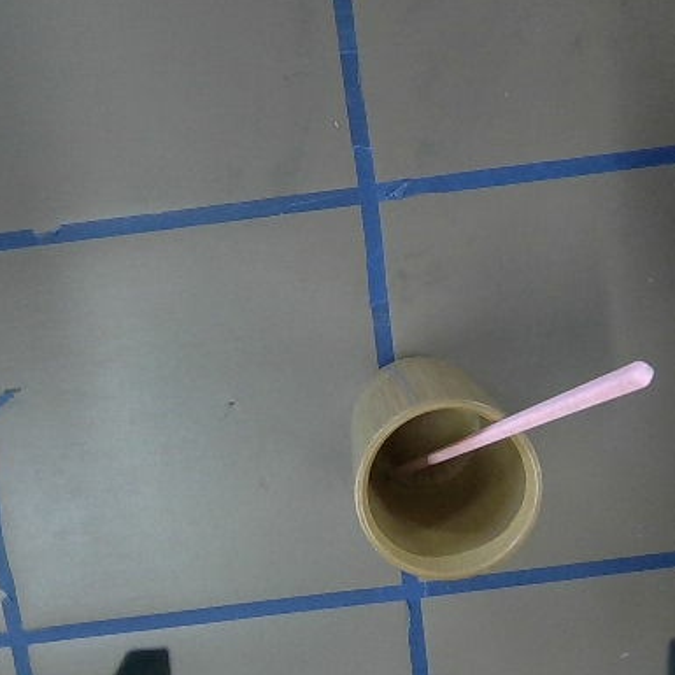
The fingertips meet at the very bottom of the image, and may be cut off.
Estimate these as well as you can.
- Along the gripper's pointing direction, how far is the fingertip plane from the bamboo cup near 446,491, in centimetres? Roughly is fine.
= 29
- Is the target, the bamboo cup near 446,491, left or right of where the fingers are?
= right
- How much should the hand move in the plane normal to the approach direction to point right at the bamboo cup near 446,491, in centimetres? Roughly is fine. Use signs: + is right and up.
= [4, -4]
